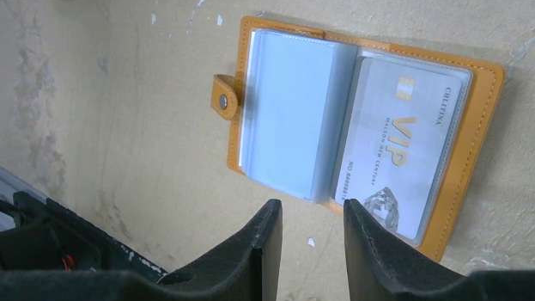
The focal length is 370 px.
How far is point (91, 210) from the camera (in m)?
0.41
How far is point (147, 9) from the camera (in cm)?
29.0
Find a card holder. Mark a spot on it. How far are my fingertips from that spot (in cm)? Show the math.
Where the fingertips would meet: pixel (312, 206), depth ≈ 15.0 cm
Card holder: pixel (331, 95), depth ≈ 20.6 cm
Ahead = object depth − fingertip depth = 20.6 − 15.0 = 5.6 cm
Right of the fingertips ≈ 1.0 cm
Down from the fingertips ≈ -5.5 cm
Distance = √(ahead² + right² + down²) = √(5.6² + 1.0² + (-5.5)²) = 7.9 cm
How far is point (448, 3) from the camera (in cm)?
17.8
